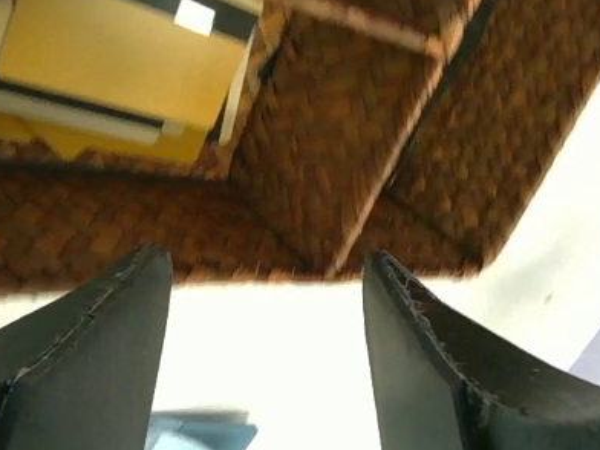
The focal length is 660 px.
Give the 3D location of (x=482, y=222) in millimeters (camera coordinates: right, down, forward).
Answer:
(88, -1, 323)

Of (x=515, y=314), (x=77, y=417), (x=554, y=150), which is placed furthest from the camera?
(x=515, y=314)

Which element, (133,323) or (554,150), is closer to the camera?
(133,323)

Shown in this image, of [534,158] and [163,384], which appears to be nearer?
[534,158]

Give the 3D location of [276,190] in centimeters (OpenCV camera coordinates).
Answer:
(-1.0, -1.4, 27.2)

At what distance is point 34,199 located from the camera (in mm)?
215

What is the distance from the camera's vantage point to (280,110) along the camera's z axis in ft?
0.89

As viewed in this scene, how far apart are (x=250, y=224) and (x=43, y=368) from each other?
19.1 centimetres

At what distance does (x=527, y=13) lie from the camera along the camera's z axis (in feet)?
1.02

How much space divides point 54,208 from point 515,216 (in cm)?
20.4

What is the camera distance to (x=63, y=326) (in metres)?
0.10

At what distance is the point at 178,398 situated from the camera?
377 millimetres

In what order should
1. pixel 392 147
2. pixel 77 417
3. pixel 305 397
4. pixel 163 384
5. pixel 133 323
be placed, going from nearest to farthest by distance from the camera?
pixel 77 417
pixel 133 323
pixel 392 147
pixel 163 384
pixel 305 397

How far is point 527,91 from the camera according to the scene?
0.31 metres

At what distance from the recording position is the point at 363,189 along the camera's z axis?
0.779ft

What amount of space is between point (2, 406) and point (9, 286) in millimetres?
112

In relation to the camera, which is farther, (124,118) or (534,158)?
(534,158)

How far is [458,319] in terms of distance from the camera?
0.331 ft

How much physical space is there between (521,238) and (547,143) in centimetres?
22.0

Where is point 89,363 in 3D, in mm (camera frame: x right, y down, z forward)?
(-29, 19, 93)

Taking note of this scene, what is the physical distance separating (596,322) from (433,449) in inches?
28.30

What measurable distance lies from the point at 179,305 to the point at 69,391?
251 mm

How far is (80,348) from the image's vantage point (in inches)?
3.53
